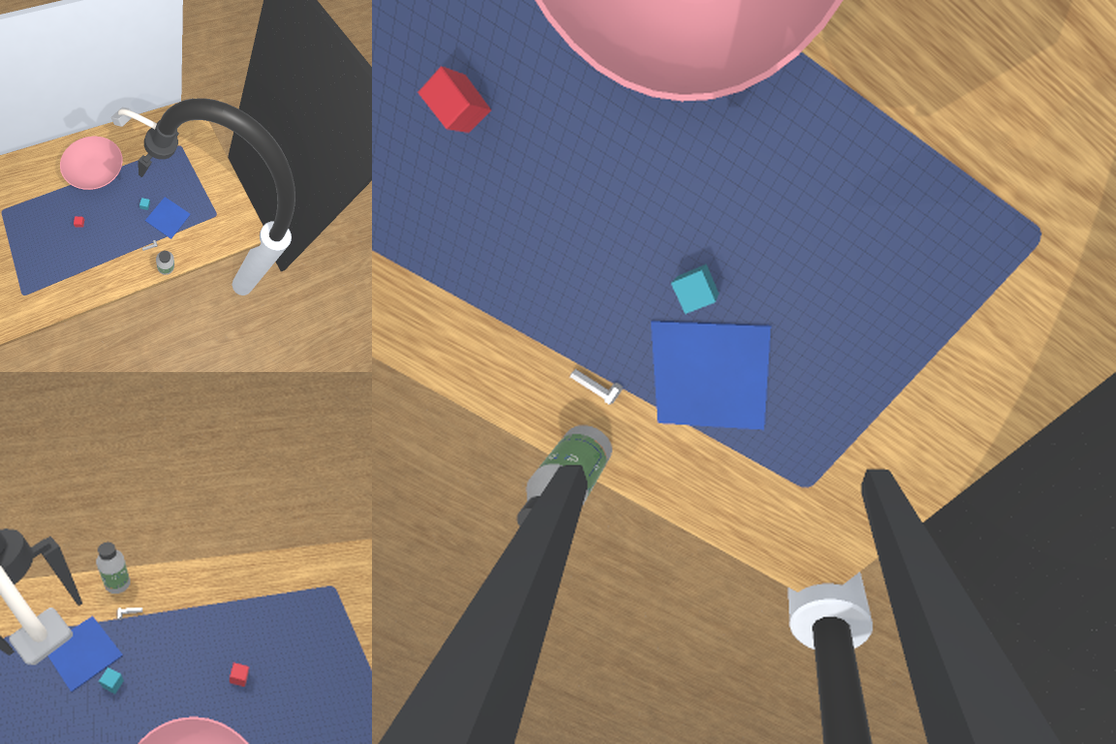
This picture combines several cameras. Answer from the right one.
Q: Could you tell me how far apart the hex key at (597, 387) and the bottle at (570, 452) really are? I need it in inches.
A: 2.3 inches
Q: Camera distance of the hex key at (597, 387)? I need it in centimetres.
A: 35.0 centimetres
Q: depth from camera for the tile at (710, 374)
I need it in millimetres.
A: 344 millimetres
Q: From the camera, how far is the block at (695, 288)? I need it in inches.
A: 11.5 inches
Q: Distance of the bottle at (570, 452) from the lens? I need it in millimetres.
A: 341 millimetres
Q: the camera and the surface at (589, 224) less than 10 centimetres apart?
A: No
